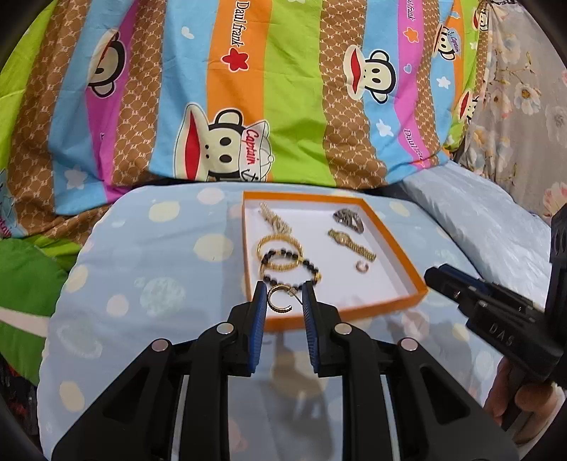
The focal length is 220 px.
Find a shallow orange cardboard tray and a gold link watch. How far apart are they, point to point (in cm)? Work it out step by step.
Shallow orange cardboard tray: at (389, 275), depth ~ 27.0 cm
Gold link watch: at (351, 243), depth ~ 30.5 cm
Difference in the image plane ~ 6.5 cm
Depth difference = 30.5 - 27.0 = 3.5 cm
Distance = sqrt(difference in the image plane**2 + depth difference**2) = sqrt(6.5**2 + 3.5**2) = 7.4 cm
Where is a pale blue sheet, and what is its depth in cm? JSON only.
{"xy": [149, 255], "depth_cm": 23.3}
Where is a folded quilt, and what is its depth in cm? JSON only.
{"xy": [283, 88], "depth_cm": 43.1}
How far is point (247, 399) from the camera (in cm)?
13.8
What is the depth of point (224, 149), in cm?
40.6
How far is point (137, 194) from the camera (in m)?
0.326
